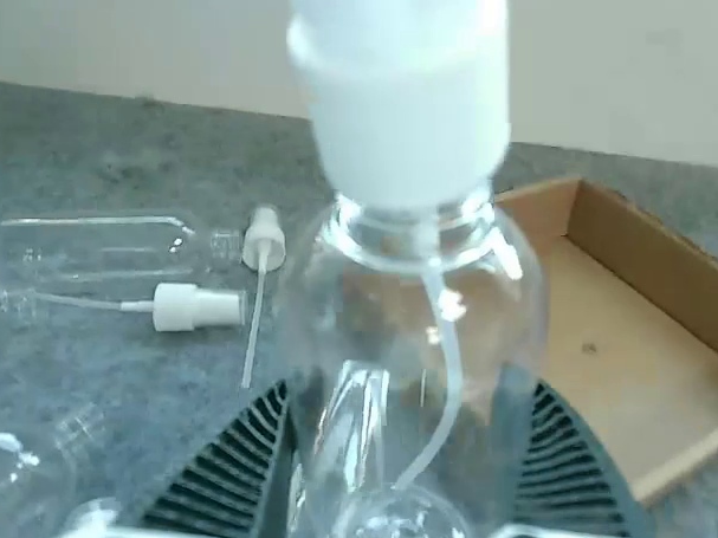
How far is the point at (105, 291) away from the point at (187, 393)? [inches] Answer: 3.4 inches
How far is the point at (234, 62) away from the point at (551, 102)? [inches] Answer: 9.9 inches
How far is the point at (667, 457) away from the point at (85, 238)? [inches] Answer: 12.7 inches
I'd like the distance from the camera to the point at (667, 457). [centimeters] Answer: 21.7 centimeters
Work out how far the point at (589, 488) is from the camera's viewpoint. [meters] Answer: 0.085 meters
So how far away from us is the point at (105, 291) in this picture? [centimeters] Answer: 28.7 centimeters
